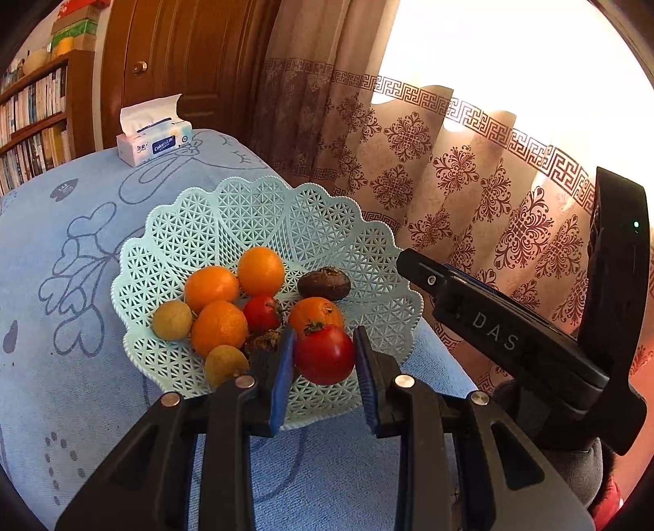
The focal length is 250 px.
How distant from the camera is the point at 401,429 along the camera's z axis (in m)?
0.065

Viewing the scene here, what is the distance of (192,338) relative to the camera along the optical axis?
5.24 inches

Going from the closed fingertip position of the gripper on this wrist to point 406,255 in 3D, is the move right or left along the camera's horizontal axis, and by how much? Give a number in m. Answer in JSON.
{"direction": "right", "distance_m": 0.052}

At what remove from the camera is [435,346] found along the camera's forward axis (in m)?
0.200

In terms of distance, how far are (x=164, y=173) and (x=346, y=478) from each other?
0.410m

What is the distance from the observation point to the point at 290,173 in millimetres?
933

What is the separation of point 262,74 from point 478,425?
111.6cm

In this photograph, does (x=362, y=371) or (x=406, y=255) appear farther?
(x=406, y=255)

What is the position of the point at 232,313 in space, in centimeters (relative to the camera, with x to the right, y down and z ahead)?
(-5.5, 2.7, 14.3)

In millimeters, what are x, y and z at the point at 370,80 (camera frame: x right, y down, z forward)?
(132, -536, 560)

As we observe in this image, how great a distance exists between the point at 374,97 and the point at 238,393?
0.677 metres

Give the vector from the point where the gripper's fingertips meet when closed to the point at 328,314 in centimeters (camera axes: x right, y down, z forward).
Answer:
(0.3, -0.5, 3.3)

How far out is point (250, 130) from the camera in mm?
989

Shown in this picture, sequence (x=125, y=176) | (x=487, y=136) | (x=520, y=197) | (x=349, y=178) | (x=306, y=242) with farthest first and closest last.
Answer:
1. (x=349, y=178)
2. (x=487, y=136)
3. (x=520, y=197)
4. (x=125, y=176)
5. (x=306, y=242)

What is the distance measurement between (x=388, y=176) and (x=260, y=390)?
0.696m

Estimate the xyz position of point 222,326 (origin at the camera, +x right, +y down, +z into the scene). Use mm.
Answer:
(-58, 33, 134)

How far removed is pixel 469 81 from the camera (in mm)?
336

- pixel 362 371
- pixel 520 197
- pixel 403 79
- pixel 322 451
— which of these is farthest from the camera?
pixel 403 79

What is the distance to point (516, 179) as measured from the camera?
330mm

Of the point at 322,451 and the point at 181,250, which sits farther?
the point at 181,250

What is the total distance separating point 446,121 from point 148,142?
0.539 m

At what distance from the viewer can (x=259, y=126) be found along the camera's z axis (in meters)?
0.878

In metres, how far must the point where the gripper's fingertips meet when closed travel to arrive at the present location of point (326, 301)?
0.045

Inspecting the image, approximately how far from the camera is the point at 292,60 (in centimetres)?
63.1

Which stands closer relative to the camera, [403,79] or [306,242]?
[306,242]

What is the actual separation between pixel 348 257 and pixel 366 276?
2.7 centimetres

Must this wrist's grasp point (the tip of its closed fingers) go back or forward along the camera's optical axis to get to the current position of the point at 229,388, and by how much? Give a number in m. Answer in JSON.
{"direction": "back", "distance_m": 0.059}
